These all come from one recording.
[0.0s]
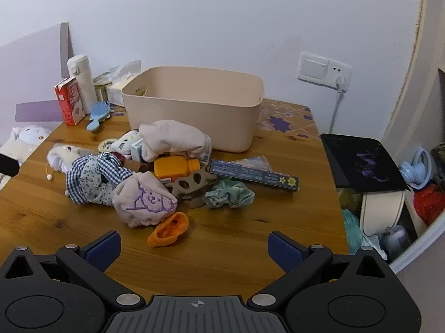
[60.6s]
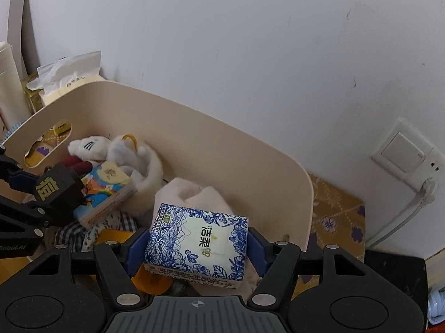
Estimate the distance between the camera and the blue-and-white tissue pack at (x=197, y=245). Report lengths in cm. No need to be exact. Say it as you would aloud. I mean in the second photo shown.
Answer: Twelve centimetres
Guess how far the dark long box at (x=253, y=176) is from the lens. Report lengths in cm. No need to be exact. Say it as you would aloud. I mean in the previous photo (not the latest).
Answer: Forty centimetres
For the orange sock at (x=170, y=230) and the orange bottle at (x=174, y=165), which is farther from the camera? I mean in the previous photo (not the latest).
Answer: The orange bottle
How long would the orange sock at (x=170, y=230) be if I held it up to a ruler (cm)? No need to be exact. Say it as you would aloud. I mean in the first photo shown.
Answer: Seven centimetres
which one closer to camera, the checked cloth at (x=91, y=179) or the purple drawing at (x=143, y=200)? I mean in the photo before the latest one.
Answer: The purple drawing
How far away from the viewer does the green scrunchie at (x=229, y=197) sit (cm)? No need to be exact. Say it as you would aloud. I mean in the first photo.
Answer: Thirty-five centimetres
